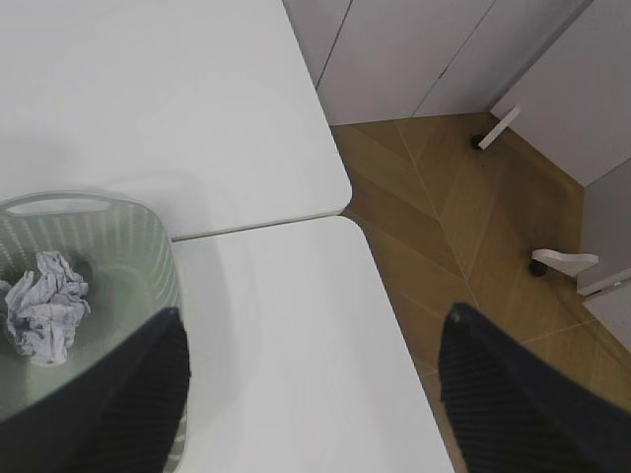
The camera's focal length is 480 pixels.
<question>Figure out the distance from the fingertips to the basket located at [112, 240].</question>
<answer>roughly 334 millimetres</answer>
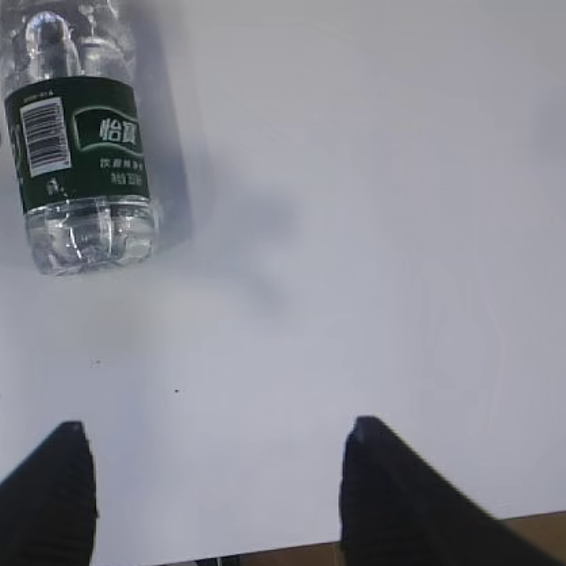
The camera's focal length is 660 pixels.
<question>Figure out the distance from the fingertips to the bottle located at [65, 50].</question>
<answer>roughly 232 millimetres</answer>
